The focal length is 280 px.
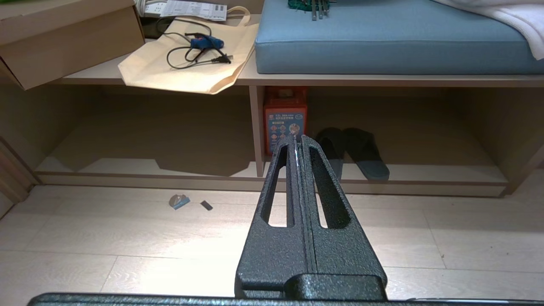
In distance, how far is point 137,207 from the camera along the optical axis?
92.8cm

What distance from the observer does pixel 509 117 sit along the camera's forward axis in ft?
2.873

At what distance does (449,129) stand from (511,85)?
0.416 metres

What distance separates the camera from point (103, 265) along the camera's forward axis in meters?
0.784

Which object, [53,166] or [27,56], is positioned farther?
[53,166]

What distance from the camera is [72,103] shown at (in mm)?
1107

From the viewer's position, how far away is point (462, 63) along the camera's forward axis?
0.649m

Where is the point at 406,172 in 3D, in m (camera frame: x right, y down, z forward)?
(0.433, 0.058, 0.909)

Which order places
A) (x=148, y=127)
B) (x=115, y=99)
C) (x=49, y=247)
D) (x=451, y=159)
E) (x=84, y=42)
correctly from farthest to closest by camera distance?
(x=115, y=99)
(x=148, y=127)
(x=451, y=159)
(x=49, y=247)
(x=84, y=42)

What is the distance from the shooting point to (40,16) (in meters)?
0.621

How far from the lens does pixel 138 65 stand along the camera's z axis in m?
0.709

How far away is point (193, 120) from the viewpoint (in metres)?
1.127

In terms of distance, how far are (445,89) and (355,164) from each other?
24.13 inches

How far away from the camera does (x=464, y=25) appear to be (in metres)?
0.643

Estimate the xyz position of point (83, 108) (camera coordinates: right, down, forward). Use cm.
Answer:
(-79.3, -19.3, 116.1)

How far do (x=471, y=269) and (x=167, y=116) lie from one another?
3.763 ft

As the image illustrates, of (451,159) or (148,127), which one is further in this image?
(148,127)

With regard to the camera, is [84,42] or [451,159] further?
[451,159]

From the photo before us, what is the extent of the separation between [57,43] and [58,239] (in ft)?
1.884

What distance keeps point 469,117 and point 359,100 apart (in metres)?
0.415

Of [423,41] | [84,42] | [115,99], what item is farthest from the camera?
[115,99]

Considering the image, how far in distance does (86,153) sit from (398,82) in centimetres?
105.1

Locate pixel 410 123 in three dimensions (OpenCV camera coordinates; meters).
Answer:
(0.530, -0.122, 1.080)
